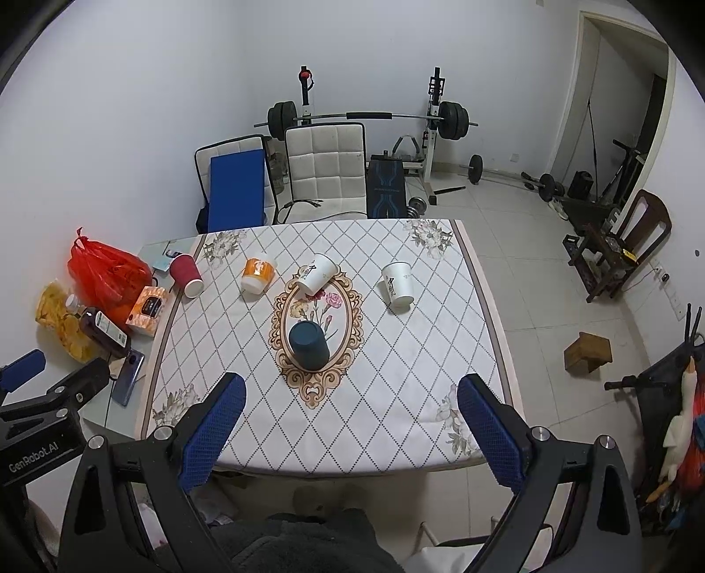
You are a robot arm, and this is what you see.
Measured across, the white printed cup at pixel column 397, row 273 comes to 60mm.
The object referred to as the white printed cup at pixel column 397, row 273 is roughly 100mm long.
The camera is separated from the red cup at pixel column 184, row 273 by 617mm.
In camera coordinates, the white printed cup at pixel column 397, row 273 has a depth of 595mm.
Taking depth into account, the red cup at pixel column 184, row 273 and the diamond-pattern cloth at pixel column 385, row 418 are 596mm apart.
